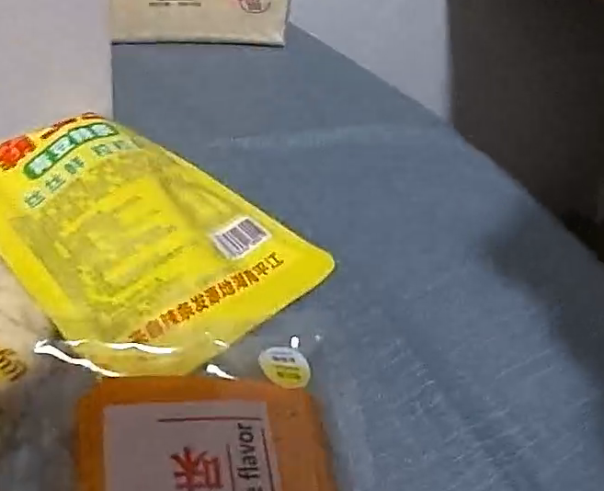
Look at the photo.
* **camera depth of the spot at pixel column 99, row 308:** 14.9 centimetres.
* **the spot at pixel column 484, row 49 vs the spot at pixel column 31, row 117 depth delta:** 49.1 centimetres.
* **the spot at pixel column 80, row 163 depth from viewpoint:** 18.3 centimetres.
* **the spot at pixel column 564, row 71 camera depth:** 81.0 centimetres.
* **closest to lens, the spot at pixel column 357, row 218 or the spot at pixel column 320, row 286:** The spot at pixel column 320, row 286.
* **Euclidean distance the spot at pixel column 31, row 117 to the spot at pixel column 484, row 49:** 64.0 centimetres.
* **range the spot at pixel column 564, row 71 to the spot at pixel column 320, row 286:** 81.0 centimetres.
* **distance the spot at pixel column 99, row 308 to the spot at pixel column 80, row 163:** 6.1 centimetres.
